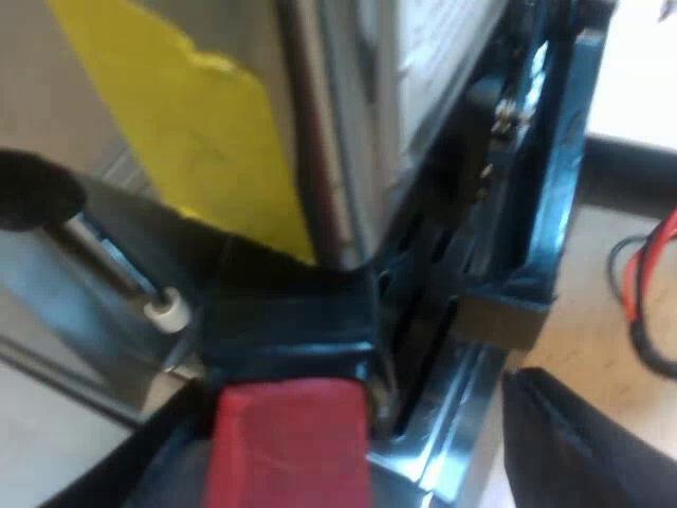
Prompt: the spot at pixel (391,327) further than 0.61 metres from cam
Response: no

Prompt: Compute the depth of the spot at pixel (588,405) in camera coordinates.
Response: 9.9 centimetres or so.

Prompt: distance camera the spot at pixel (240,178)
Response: I'd estimate 8.0 centimetres.

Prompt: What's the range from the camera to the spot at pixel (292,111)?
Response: I'd say 6.7 centimetres.

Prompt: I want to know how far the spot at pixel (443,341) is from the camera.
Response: About 26.4 centimetres from the camera.

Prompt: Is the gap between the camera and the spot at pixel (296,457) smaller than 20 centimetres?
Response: yes

